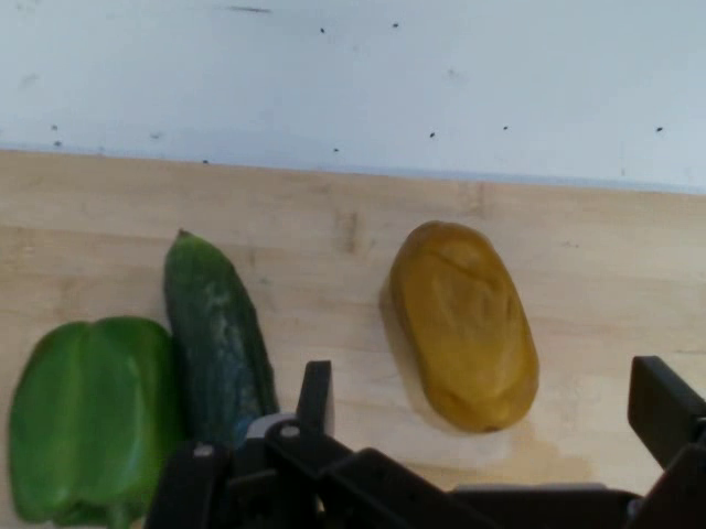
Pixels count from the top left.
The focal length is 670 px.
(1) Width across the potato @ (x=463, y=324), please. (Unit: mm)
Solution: 47 millimeters
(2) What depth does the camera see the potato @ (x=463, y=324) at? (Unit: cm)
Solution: 26.0 centimeters
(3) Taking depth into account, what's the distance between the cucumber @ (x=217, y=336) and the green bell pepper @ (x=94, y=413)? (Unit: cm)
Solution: 5.6 centimeters
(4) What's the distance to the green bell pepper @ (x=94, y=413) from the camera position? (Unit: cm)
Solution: 25.6 centimeters
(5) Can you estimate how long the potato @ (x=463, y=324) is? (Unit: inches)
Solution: 3.6 inches
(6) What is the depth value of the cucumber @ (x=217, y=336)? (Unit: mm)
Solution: 283 millimeters
